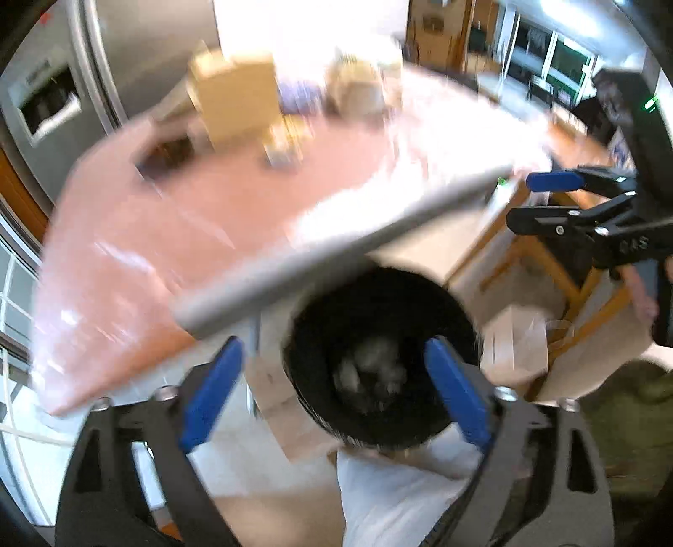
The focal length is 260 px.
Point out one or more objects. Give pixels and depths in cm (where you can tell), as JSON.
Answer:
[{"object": "pink plastic-covered cloth", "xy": [189, 219], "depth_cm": 17.0}, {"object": "black trash bin", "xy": [337, 320], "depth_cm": 38.5}, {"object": "wooden chair", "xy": [568, 278]}, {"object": "white bag", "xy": [400, 497]}]

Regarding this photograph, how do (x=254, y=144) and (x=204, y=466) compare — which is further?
(x=204, y=466)

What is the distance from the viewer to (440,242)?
1.213m

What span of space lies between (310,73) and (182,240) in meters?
0.392

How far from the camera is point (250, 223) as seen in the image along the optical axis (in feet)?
0.545

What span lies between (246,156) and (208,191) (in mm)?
52

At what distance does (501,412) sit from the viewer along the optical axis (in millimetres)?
62

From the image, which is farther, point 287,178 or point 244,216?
point 287,178

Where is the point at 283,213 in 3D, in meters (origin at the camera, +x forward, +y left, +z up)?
(0.170, 0.034, 0.042)

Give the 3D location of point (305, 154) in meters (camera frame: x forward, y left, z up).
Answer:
(0.208, 0.025, 0.105)

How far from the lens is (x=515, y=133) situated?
27.1cm

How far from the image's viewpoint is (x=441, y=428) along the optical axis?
0.230 meters

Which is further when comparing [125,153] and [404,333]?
[404,333]

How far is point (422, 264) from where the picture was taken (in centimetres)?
114.2

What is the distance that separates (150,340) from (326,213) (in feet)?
0.459

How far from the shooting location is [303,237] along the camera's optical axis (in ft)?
0.523

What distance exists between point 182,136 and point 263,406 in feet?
1.538

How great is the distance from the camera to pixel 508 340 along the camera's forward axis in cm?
71.5
